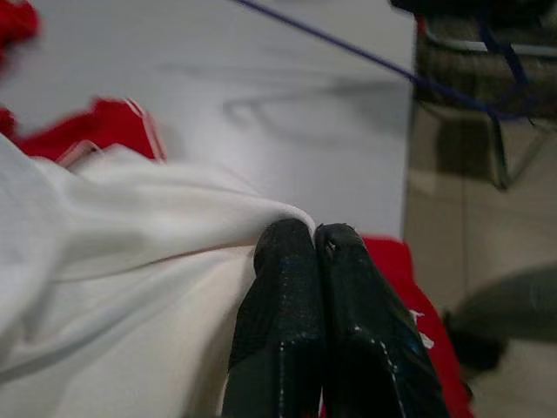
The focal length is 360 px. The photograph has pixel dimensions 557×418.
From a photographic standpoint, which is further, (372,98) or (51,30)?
(51,30)

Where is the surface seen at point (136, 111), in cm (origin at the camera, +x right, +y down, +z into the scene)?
(-12.5, -8.5, 30.7)

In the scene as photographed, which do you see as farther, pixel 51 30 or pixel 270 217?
pixel 51 30

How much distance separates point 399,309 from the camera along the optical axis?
0.206 feet

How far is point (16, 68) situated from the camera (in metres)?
0.395

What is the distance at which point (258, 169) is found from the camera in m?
0.283

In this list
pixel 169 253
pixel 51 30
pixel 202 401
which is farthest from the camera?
pixel 51 30

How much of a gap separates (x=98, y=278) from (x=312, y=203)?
0.172 metres

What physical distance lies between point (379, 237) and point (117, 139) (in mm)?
204

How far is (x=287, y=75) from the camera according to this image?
357 mm

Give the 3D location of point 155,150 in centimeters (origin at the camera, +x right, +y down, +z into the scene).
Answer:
(-9.7, -4.6, 27.3)

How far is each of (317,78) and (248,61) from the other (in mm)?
79

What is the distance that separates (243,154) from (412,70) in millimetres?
193

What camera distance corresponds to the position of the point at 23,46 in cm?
42.3

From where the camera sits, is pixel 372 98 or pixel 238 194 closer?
pixel 238 194

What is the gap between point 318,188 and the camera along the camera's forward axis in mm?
268

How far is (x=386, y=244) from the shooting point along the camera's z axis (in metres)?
0.226

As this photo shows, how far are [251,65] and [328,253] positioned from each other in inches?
13.23

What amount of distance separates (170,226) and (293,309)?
0.209ft

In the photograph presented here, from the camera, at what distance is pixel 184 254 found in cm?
11.0

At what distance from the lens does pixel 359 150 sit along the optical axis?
29.1 cm

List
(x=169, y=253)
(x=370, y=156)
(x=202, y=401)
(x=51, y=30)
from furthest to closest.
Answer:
(x=51, y=30) → (x=370, y=156) → (x=169, y=253) → (x=202, y=401)

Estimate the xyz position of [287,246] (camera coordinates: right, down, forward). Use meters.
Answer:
(0.001, 0.008, 0.079)
